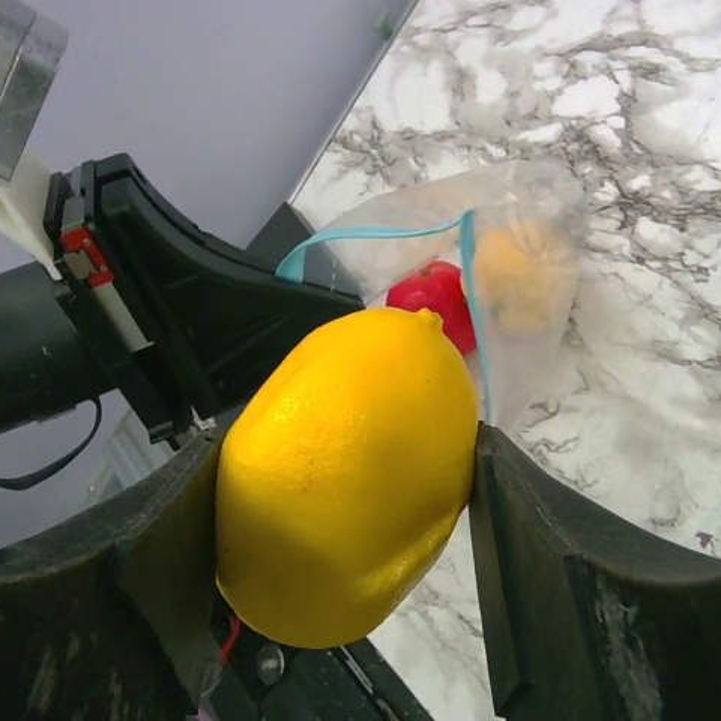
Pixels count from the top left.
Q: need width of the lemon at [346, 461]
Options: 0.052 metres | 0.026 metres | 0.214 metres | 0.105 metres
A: 0.052 metres
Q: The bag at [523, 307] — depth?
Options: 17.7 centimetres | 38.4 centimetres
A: 38.4 centimetres
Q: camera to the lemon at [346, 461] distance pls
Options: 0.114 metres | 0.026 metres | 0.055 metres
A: 0.114 metres
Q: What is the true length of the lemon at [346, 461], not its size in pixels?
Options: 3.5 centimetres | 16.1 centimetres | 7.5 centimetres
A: 7.5 centimetres
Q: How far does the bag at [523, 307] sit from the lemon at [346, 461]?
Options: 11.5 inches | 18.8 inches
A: 11.5 inches
